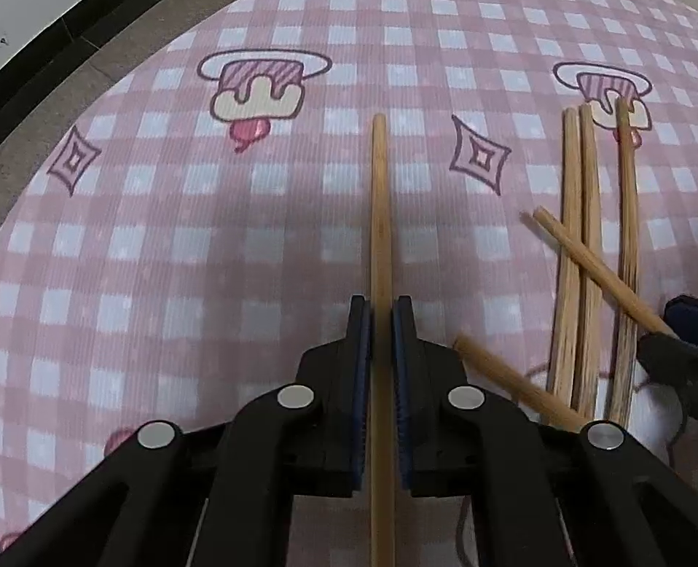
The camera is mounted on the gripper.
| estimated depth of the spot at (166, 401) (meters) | 0.120 |
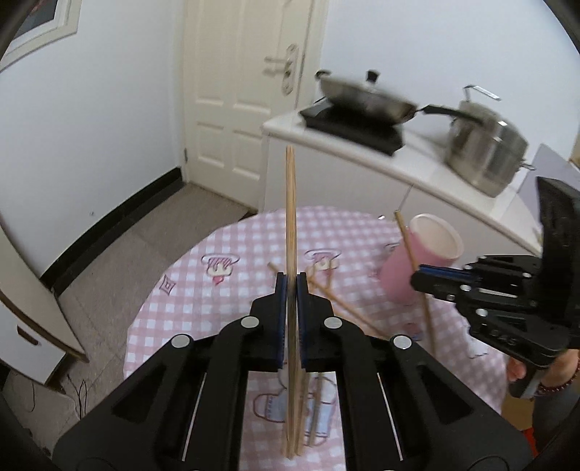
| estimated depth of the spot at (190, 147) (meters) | 1.392 |
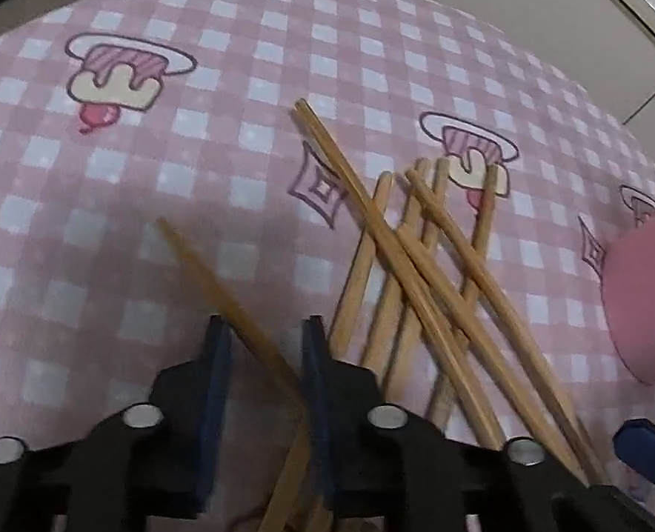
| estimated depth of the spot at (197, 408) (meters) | 0.084 |
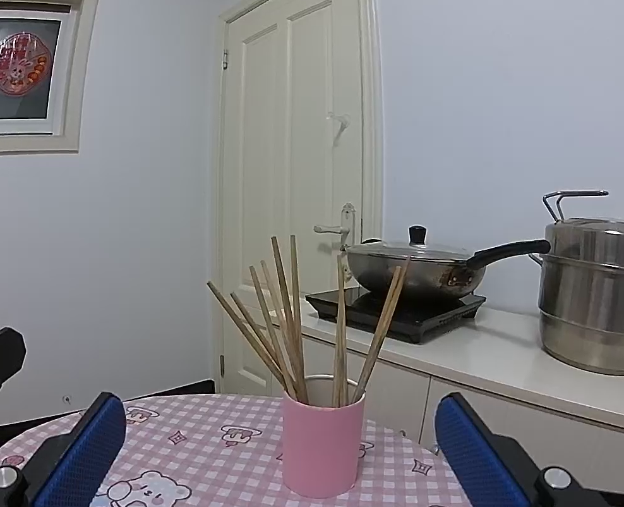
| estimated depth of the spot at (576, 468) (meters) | 0.377 |
